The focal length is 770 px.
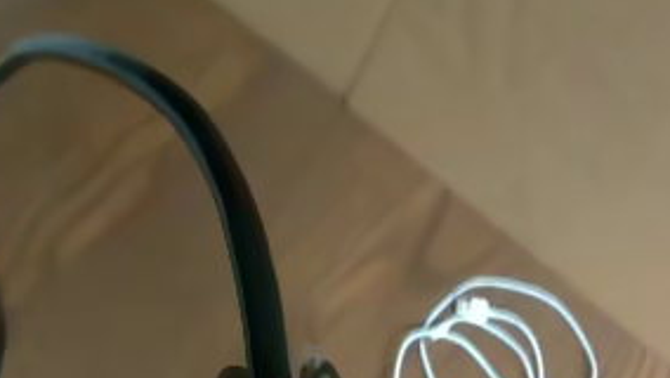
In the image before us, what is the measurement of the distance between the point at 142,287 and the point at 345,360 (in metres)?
0.16

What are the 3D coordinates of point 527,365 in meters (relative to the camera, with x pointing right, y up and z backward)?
(0.148, -0.137, -0.617)

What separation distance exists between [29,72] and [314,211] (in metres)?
0.27

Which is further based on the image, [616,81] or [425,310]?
[425,310]

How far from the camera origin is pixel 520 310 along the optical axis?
63.8 cm

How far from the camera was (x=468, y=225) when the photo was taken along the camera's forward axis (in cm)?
66.2

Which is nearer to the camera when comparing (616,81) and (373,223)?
(616,81)

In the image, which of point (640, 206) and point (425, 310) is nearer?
point (640, 206)

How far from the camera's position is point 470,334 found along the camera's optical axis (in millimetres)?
616

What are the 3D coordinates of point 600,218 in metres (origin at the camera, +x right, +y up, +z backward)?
(0.195, -0.022, -0.589)

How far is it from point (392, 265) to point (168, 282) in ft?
0.59

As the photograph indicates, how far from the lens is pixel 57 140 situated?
1.967 ft

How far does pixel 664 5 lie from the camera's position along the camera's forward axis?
0.45 metres

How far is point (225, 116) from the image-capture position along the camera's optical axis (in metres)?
0.65

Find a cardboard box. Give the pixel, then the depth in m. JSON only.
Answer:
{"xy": [647, 5], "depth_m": 0.455}

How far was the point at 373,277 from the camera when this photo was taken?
616mm

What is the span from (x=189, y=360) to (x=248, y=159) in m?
0.17

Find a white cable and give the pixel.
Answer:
[494, 372]

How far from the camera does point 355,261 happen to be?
61.9 cm
